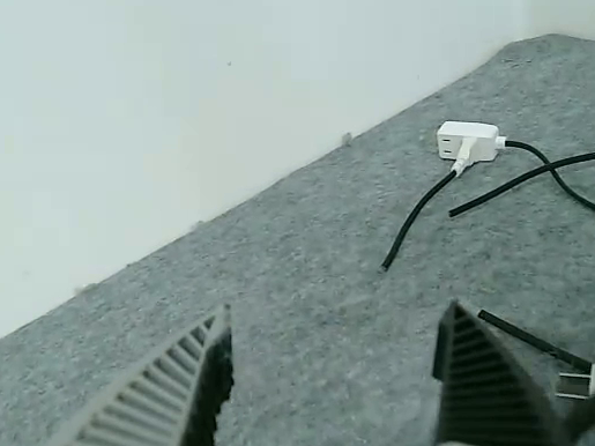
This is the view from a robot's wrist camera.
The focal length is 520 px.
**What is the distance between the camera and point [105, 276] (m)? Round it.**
Looking through the camera, point [105, 276] is about 0.45 metres away.

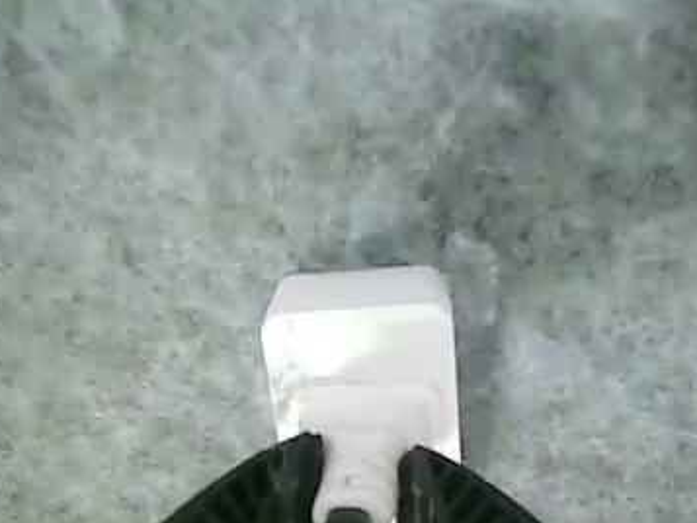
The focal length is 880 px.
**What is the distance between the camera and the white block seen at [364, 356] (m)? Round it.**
Looking through the camera, the white block seen at [364, 356] is about 0.14 metres away.

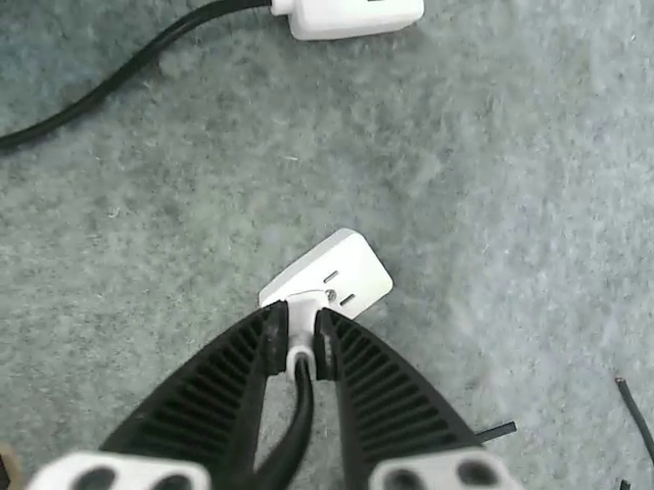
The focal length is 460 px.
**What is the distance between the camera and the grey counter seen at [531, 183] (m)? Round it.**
Looking through the camera, the grey counter seen at [531, 183] is about 0.23 metres away.

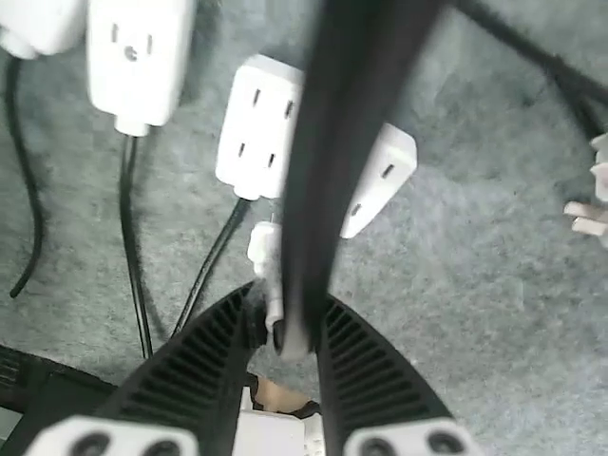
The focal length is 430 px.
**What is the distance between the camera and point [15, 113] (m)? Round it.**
Looking through the camera, point [15, 113] is about 0.18 metres away.

